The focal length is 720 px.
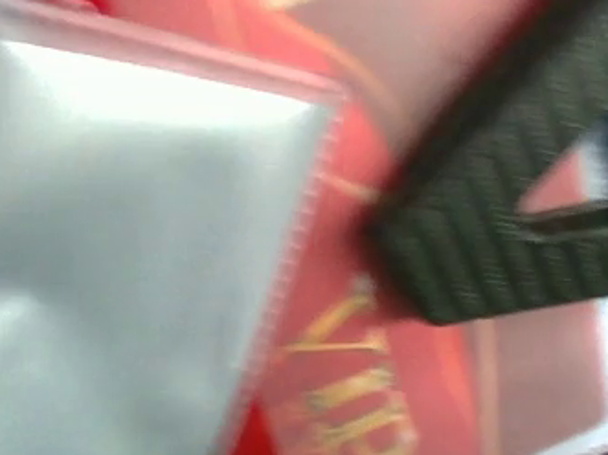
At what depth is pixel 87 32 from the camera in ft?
0.22

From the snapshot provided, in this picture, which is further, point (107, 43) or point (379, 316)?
point (379, 316)

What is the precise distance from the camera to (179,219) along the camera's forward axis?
2.94 inches

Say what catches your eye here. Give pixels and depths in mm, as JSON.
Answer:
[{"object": "red VIP credit card", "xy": [432, 340], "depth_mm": 91}]

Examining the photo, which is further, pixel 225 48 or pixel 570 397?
pixel 570 397

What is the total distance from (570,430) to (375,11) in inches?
2.55

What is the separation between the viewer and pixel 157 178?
72 millimetres

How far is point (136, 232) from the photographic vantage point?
0.07 metres

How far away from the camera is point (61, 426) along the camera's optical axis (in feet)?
0.25

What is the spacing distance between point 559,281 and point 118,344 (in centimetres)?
5.1

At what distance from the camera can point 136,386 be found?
0.259 ft

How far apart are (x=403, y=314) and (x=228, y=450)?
0.091 feet

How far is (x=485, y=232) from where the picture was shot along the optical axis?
81 mm

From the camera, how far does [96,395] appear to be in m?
0.08

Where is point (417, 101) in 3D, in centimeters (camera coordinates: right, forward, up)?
(1.2, 8.0, 1.4)

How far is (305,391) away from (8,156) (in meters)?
0.04

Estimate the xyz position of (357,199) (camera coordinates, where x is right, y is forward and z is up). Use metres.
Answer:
(0.006, 0.082, 0.003)
